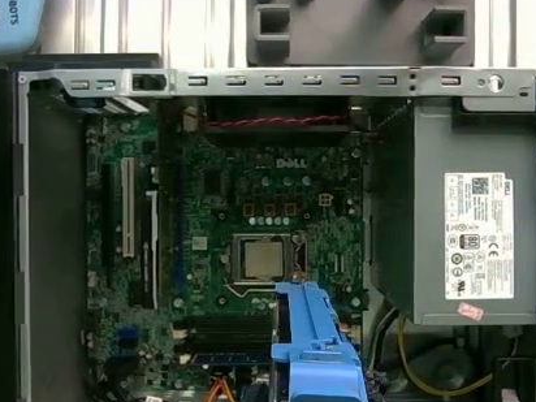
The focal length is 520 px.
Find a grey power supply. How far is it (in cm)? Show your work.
Pixel: (478, 227)
Opposite edges: (463, 126), (463, 323)
Span in the image = 323 - 126 = 197 px
Actual span ≈ 12.0 cm
Distance = focal length * actual span / span in the image = 520 * 12.0 / 197 = 31.7 cm
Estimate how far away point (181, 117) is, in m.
0.437
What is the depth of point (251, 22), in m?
0.460
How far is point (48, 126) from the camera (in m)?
0.350
